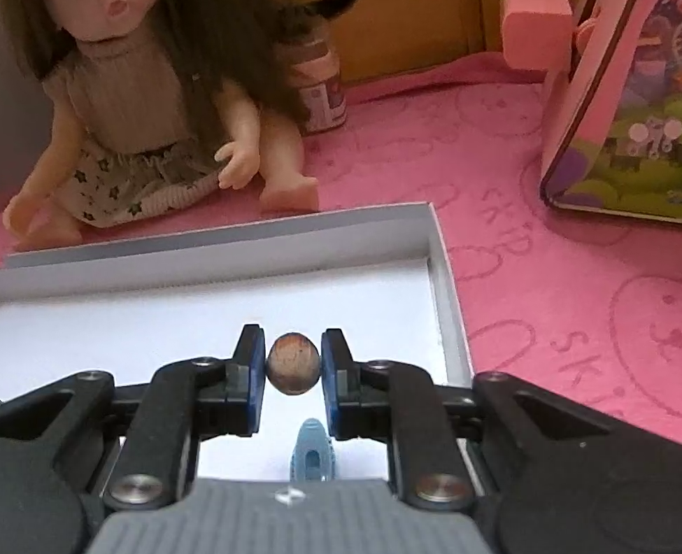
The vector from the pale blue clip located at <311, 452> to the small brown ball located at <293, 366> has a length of 73 mm.
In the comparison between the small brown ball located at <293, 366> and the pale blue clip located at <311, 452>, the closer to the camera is the small brown ball.
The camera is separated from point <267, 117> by 305 mm.
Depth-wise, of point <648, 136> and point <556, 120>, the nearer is point <648, 136>.
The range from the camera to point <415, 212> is 237 mm.
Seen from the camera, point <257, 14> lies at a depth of 281 mm.
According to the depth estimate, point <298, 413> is 214 mm from the camera.
